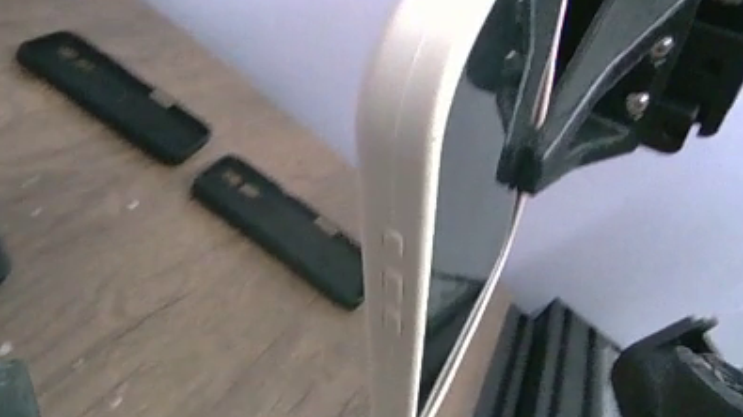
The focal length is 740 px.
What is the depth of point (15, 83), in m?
0.527
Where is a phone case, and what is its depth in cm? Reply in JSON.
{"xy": [136, 109], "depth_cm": 57.2}
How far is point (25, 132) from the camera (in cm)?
48.5
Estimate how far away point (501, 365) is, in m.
0.591
